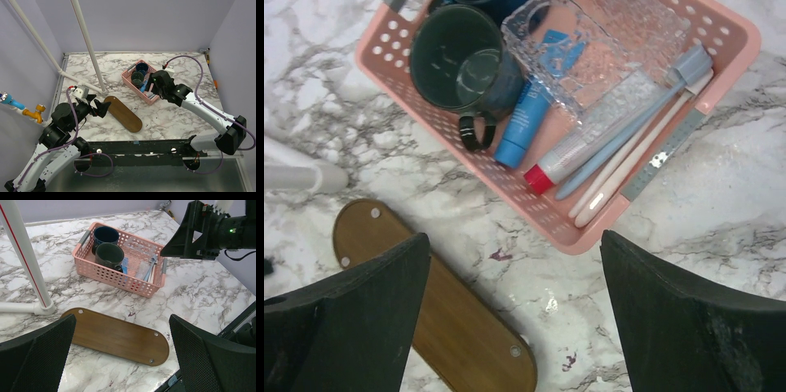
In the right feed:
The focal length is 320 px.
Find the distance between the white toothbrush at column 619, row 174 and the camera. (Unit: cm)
31.6 cm

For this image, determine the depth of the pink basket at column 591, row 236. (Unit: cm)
24.8 cm

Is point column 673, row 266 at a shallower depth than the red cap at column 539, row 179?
Yes

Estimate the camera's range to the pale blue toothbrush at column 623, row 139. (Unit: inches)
11.9 in

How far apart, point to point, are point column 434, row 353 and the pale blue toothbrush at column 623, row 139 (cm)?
30.5 cm

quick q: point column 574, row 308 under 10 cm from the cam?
No

